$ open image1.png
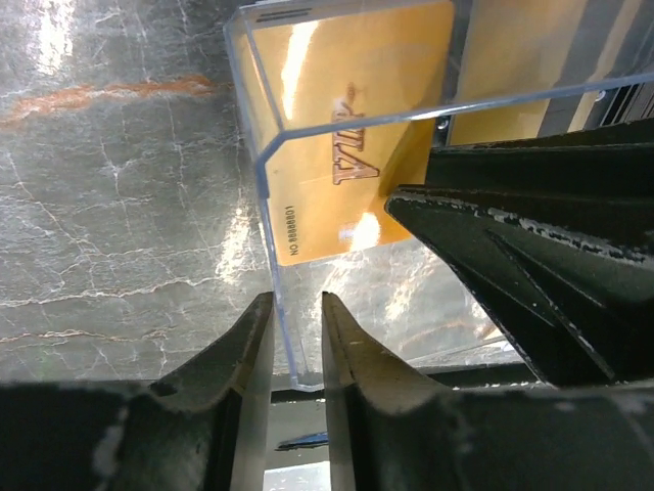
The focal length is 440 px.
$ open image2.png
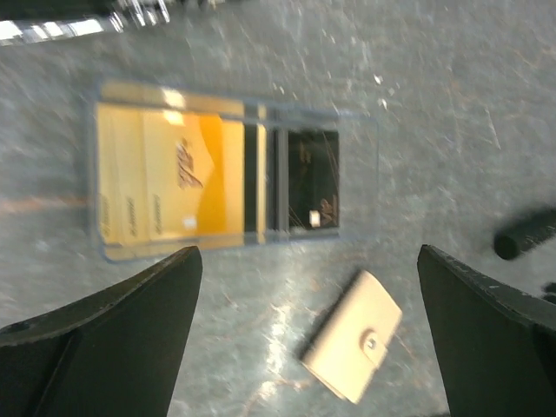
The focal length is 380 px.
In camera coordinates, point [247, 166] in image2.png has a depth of 29.5 centimetres.
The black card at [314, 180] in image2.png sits 31.2 centimetres from the camera.
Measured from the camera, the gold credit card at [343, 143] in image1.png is 13.4 centimetres away.
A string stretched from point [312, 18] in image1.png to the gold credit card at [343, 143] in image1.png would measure 3.5 centimetres.
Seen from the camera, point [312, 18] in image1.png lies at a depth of 11.5 centimetres.
